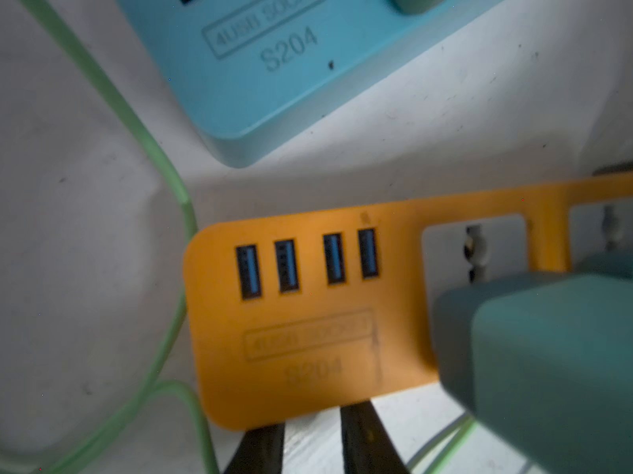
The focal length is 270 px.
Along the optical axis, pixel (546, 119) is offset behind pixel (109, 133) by 31 mm.
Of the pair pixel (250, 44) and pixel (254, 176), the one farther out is pixel (254, 176).
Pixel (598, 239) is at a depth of 85 mm.
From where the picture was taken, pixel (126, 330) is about 88 mm away.
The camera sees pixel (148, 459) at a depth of 91 mm.
